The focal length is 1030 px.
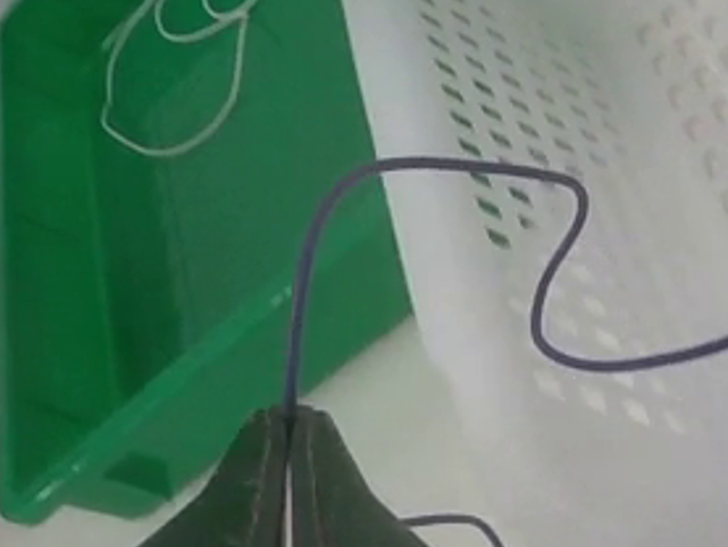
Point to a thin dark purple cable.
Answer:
(445, 164)

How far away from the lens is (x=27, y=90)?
584mm

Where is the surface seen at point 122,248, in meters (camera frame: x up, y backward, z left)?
(0.013, -0.535, 0.128)

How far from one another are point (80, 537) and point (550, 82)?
0.297 metres

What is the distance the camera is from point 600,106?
32.7 centimetres

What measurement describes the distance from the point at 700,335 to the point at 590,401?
7.0 cm

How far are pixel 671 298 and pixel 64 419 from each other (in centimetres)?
27.9

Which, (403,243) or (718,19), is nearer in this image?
(403,243)

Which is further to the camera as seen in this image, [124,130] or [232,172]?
[124,130]

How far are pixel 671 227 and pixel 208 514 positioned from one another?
9.15 inches

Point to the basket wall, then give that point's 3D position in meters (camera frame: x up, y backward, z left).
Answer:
(503, 103), at (0.047, -0.290, -0.038)

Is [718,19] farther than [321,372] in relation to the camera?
No

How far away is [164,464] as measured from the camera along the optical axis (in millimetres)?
396

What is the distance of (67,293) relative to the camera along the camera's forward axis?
0.497 metres

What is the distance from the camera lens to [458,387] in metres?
0.213

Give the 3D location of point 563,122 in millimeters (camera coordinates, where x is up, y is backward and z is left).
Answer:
(44, -306, -58)

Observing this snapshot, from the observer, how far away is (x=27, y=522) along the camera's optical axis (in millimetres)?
391

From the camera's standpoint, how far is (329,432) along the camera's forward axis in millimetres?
135

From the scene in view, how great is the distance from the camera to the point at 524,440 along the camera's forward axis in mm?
201
